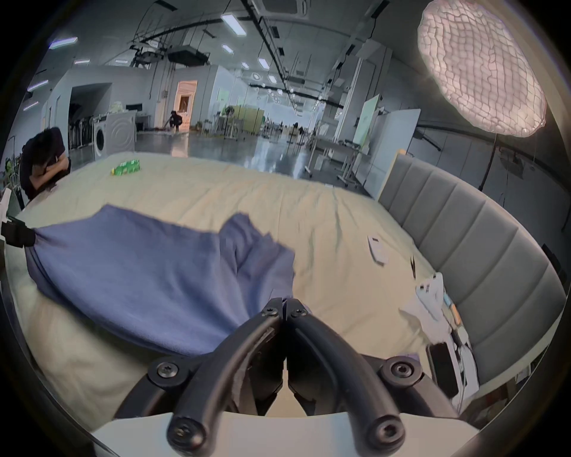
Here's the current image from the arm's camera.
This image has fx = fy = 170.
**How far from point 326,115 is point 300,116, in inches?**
Just about 41.6 inches.

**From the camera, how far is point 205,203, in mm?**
I'd estimate 486 millimeters.

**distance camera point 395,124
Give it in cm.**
Roughly 222.5 centimeters from the viewpoint.

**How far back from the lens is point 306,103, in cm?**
About 552.9 centimeters from the camera.

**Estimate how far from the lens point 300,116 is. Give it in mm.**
5834 millimeters, roughly.

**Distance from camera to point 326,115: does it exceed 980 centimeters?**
No

